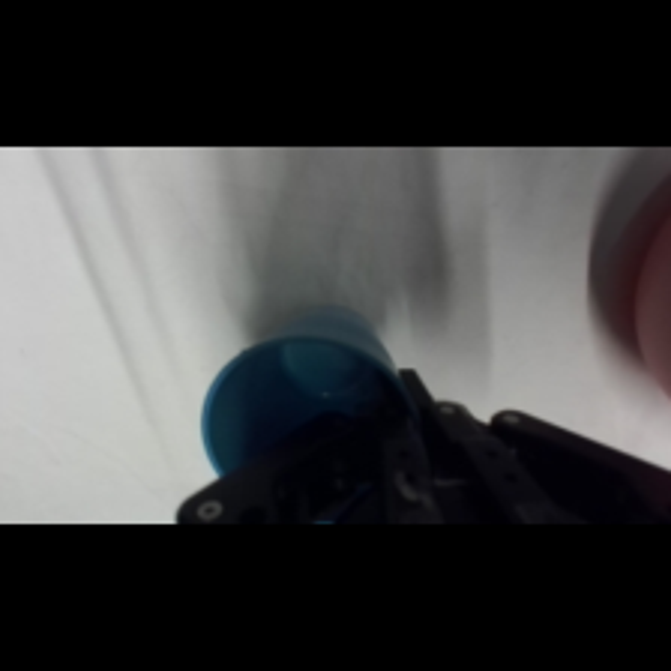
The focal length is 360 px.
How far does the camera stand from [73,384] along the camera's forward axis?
22.0 centimetres

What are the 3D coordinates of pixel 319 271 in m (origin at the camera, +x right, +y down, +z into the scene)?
(-0.010, -0.037, 0.196)

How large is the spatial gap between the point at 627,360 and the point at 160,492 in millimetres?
309

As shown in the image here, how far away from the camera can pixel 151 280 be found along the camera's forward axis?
198 mm

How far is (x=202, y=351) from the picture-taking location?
0.695 feet

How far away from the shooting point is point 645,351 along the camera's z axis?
0.182 m

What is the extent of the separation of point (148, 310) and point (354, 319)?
4.58 inches

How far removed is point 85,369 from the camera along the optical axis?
0.217 m

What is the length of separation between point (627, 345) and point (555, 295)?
56mm

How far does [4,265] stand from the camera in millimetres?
195

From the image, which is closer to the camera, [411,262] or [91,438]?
[411,262]

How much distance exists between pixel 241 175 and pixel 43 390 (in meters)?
0.179

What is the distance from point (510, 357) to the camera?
0.697 feet

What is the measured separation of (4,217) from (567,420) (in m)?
0.339

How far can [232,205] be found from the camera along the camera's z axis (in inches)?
7.26

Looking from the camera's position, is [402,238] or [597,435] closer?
[402,238]

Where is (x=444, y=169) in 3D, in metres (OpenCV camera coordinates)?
(0.053, -0.084, 0.178)

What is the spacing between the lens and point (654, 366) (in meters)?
0.176

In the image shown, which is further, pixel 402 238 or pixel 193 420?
pixel 193 420

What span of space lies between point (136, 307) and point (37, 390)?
3.49 inches

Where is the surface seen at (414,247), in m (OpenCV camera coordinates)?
(0.041, -0.049, 0.191)
